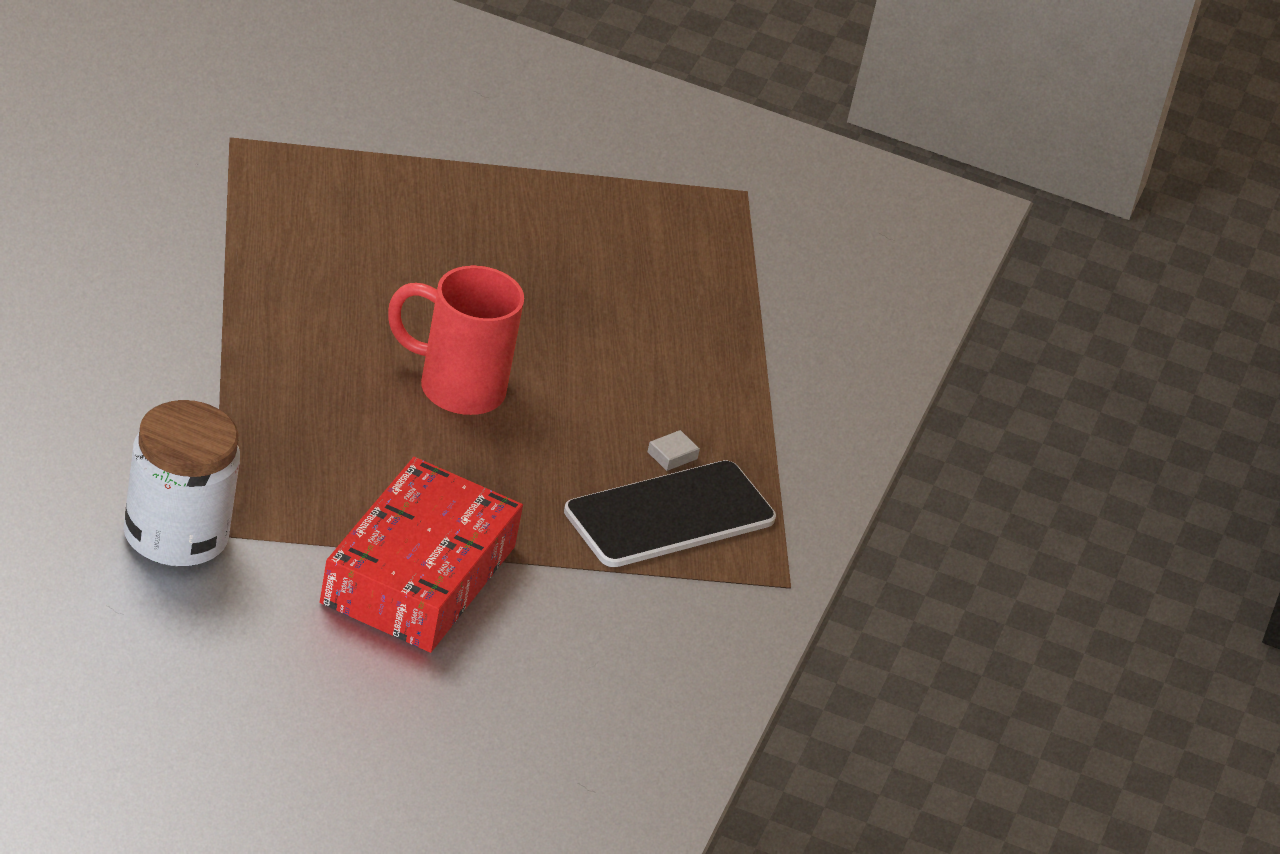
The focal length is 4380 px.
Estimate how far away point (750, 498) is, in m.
3.355
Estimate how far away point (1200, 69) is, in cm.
554.5
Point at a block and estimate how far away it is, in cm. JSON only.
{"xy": [673, 450], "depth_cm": 337.7}
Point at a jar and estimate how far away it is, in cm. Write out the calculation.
Pixel: (182, 483)
Edge pixels: (172, 565), (192, 401)
Size in the image = sqrt((192 - 172)^2 + (565 - 401)^2) = 165 px
True size: about 12.1 cm
Distance = focal length * true size / size in the image = 4380 * 12.1 / 165 = 321.2 cm
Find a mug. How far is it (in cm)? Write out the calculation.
Pixel: (465, 337)
Edge pixels: (437, 405), (463, 266)
Size in the image = sqrt((463 - 437)^2 + (405 - 266)^2) = 141 px
True size: about 10.9 cm
Distance = focal length * true size / size in the image = 4380 * 10.9 / 141 = 338.6 cm
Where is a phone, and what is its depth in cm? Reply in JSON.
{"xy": [669, 513], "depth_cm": 332.6}
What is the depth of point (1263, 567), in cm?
481.8
